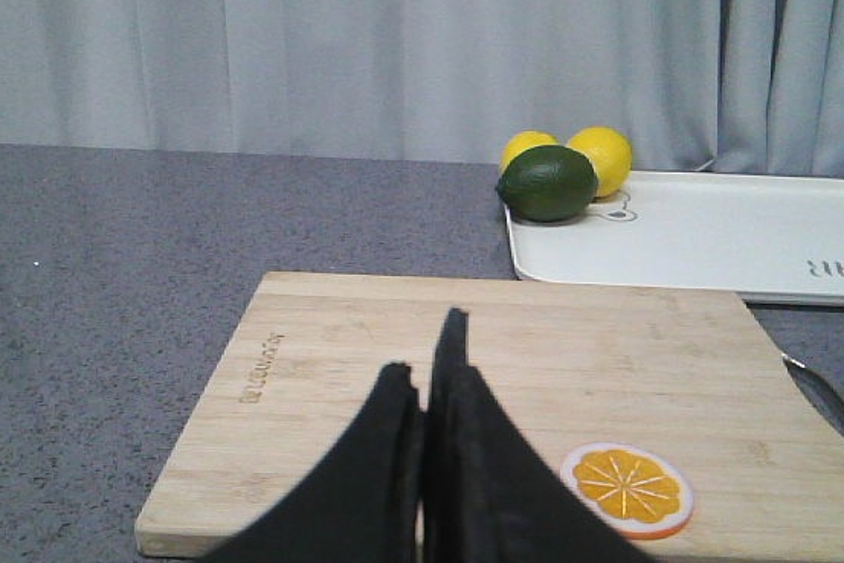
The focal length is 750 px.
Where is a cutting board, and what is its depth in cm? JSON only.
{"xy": [669, 373], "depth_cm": 43.1}
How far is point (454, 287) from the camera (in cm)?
52.1
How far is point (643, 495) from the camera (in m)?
0.333
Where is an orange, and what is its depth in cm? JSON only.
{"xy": [631, 487], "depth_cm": 33.7}
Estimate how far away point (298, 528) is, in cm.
7.1
